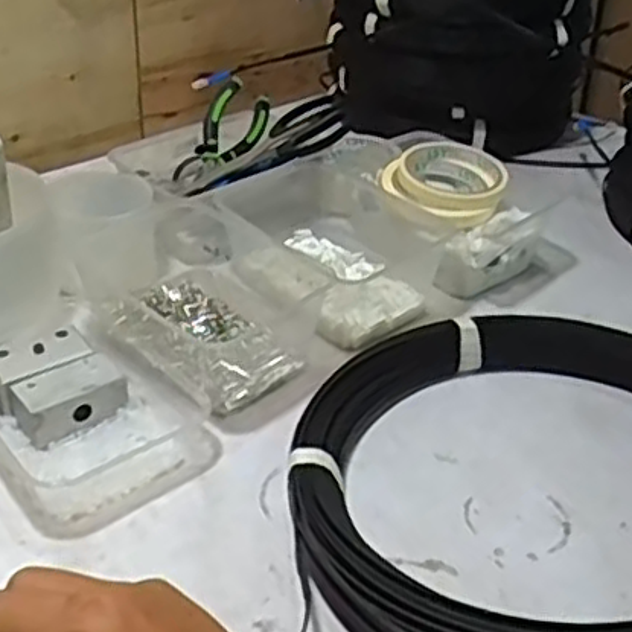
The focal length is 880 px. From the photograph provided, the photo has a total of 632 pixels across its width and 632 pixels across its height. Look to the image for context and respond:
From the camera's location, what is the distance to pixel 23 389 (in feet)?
1.81

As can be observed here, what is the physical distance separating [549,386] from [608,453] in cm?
7.9

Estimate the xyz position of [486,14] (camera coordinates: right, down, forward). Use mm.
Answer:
(161, -284, 812)

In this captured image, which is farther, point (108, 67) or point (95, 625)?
point (108, 67)

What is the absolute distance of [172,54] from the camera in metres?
1.06

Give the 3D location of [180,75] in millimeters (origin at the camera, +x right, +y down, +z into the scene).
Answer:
(-168, -298, 1082)

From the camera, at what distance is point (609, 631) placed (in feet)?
1.32

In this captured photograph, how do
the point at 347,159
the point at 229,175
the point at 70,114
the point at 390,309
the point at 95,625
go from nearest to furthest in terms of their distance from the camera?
the point at 95,625 → the point at 390,309 → the point at 229,175 → the point at 347,159 → the point at 70,114

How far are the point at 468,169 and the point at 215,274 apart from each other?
23.5cm

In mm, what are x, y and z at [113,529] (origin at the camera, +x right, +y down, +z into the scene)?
(-112, 117, 501)

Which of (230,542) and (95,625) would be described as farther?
(230,542)

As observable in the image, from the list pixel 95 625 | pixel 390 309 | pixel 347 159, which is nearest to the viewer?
pixel 95 625

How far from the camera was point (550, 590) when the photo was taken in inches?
18.41

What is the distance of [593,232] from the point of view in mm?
801

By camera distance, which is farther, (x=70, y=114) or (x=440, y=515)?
(x=70, y=114)

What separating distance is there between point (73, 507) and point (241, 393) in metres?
0.13

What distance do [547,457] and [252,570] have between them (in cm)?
19.8

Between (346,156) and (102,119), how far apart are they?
1.108ft

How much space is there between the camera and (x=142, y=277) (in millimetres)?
680

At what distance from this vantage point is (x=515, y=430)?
575 millimetres

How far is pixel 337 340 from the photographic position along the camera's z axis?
644 mm

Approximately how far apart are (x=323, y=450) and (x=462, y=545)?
9.3 centimetres

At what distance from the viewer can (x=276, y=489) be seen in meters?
0.53
